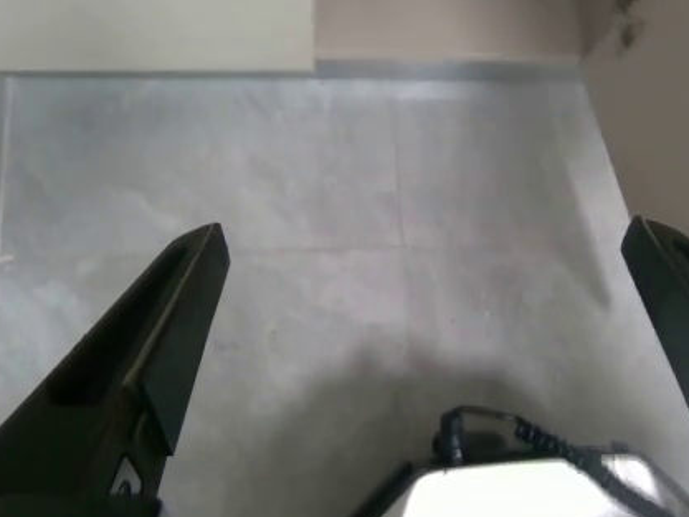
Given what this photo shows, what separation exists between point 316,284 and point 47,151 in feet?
1.370

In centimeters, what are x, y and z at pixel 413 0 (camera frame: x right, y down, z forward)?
(9.6, -35.5, 73.3)

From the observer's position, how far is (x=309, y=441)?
0.742 metres

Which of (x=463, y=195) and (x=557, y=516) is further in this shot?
(x=463, y=195)

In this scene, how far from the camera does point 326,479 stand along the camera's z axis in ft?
2.413

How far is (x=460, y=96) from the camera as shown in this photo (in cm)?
84.6

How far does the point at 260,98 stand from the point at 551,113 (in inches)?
18.31

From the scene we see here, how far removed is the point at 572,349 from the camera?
2.600 feet

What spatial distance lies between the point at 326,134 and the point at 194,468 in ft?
1.661

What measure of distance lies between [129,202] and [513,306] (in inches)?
22.58

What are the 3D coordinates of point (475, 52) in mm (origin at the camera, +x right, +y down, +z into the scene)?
(184, -291, 744)

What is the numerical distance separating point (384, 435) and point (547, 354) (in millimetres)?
274

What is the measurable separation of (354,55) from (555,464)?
0.563 m

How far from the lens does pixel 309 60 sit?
69.1 centimetres

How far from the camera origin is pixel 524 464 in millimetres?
512

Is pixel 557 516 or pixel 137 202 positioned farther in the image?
pixel 137 202

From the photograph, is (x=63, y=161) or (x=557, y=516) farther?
(x=63, y=161)

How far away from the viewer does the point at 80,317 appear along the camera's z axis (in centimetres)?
74.0

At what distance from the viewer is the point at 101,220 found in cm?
76.2

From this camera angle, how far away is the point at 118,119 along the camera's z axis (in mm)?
796

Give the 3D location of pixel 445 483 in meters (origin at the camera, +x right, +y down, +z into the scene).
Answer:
(0.097, 0.216, 0.504)
